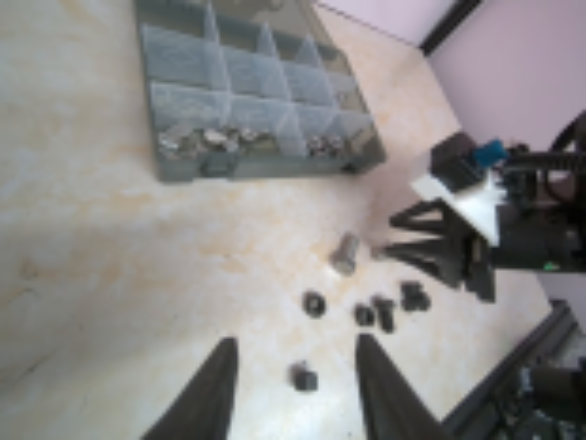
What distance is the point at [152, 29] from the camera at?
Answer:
0.227 m
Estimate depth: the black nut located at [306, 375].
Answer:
0.228 m
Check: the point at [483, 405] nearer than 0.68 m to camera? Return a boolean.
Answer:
True
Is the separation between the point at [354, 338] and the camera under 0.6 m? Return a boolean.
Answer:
True
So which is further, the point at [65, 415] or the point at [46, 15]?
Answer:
The point at [46, 15]
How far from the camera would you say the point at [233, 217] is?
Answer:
0.265 m
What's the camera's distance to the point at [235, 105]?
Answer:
0.256 m
